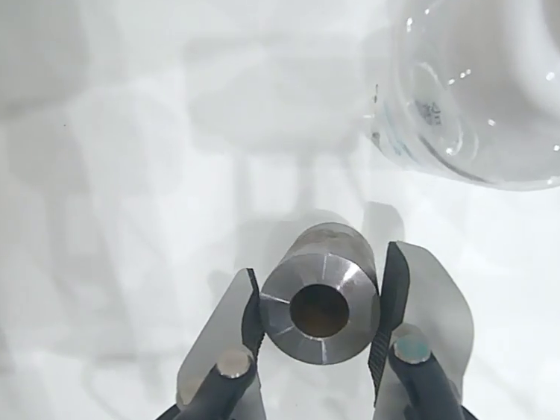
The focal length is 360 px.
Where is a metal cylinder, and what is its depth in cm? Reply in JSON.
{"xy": [318, 315], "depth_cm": 9.7}
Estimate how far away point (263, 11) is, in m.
0.133
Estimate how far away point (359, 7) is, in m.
0.129
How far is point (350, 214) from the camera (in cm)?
15.2
